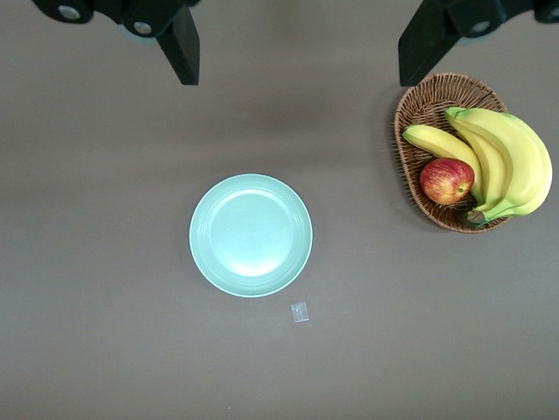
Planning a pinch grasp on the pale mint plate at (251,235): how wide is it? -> I'd estimate 0.199 meters.
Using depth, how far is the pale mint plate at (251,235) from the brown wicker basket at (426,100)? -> 0.392 meters
